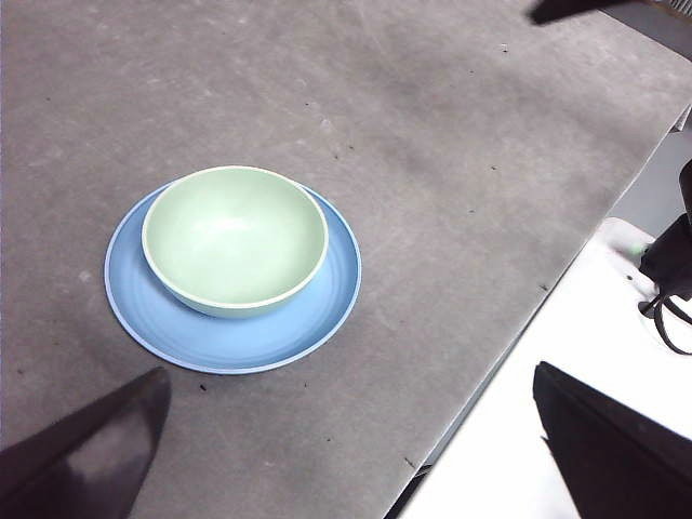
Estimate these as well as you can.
In the photo, the blue plate at (198, 341) is found to the left of the gripper.
The gap from the gripper tips to the green bowl at (236, 238) is around thirty-four centimetres.
The blue plate at (198, 341) lies ahead of the gripper tips, along the gripper axis, by twenty-two centimetres.
